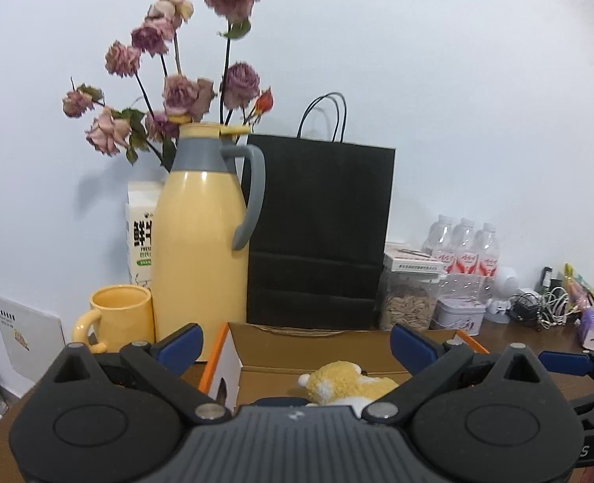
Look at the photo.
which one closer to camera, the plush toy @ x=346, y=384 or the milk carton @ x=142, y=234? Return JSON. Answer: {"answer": "plush toy"}
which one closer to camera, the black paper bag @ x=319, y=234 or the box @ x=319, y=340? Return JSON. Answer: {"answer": "box"}
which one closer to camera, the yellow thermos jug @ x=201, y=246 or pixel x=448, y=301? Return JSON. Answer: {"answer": "yellow thermos jug @ x=201, y=246"}
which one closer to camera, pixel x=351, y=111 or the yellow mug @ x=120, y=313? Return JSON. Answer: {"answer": "yellow mug @ x=120, y=313"}
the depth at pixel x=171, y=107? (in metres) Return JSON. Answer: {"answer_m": 0.355}
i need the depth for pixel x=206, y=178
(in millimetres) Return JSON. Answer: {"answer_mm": 346}
